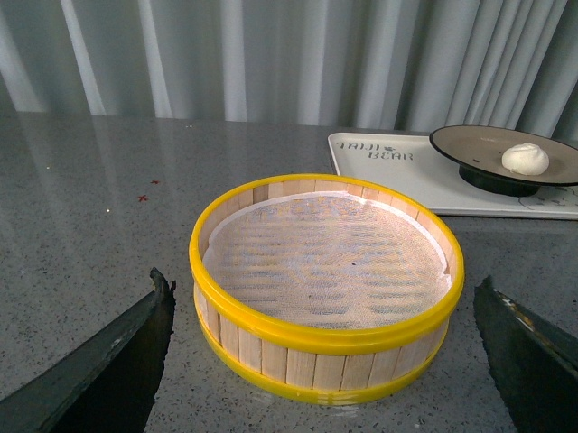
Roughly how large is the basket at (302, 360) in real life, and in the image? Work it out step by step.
True span ~ 18.8 cm
Edge pixels: (190, 252), (448, 322)
Apparent span = sqrt((448 - 190)**2 + (322 - 252)**2) = 267 px
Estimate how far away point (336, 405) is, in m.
0.241
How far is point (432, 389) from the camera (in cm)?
25.5
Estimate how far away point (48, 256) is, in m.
0.357
